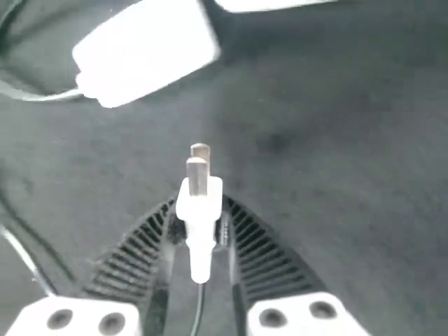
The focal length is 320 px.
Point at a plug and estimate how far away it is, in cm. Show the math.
Position in the image: (199, 199)
Edges: (175, 209), (219, 217)
Span in pixels = sqrt((219 - 175)**2 + (217 - 209)**2) = 45 px
Actual span ~ 1.6 cm
Depth = focal length * actual span / span in pixels = 320 * 1.6 / 45 = 11.4 cm
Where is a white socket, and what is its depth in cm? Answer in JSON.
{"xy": [143, 52], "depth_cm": 13.4}
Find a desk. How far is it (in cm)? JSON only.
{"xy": [336, 140], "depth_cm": 12.8}
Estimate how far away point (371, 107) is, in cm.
12.1
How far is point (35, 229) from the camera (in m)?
0.190
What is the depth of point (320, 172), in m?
0.134
